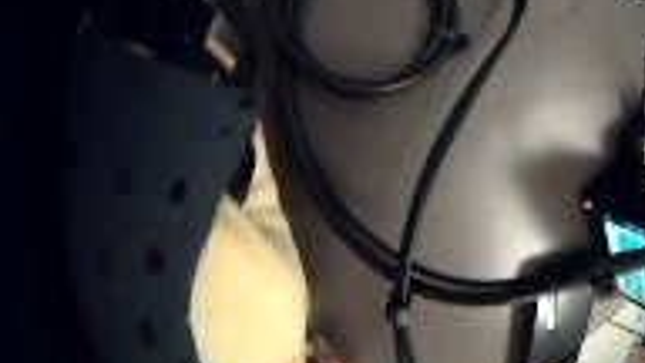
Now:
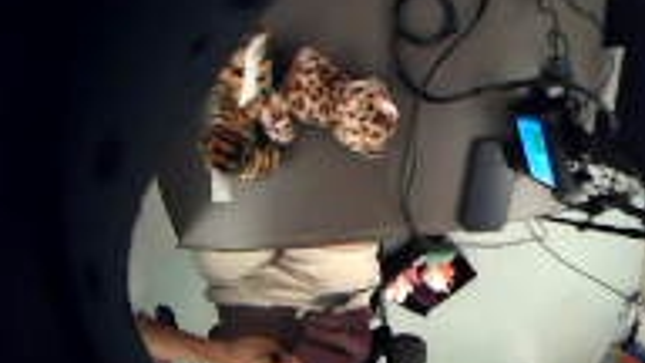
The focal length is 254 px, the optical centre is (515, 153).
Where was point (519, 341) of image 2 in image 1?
out of view
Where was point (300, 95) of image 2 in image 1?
moved
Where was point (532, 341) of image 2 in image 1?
out of view
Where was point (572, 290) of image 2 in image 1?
hidden
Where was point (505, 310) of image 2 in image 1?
hidden
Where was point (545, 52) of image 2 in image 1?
[624, 67]
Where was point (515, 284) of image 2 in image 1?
hidden
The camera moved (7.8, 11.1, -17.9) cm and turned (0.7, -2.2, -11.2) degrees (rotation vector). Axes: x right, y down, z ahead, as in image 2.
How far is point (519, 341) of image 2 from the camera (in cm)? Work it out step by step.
In image 1: out of view, so can't triangulate
Depth by eye ≈ 169.0 cm
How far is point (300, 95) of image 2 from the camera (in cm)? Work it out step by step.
In image 1: it moved, so can't triangulate
Depth by eye ≈ 18.6 cm
